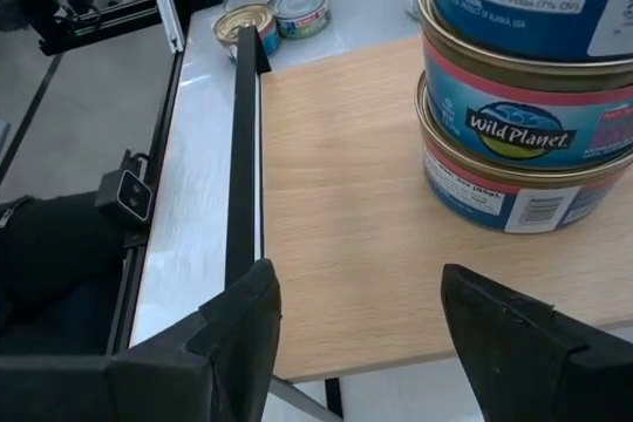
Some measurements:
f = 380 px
Operator: From the fingertips, how far forward (along the gripper axis) is the tin can at [515, 201]?
1: 1.4in 2: 2.9in
Robot: 1
Operator: Approach-axis distance from fingertips to the red-and-blue-labelled tin at [530, 129], please.
1: 0.6in 2: 1.3in
Robot: 1
Operator: right shift needed to reach the red-and-blue-labelled tin at [530, 129]?
1: No 2: Yes
Robot: 2
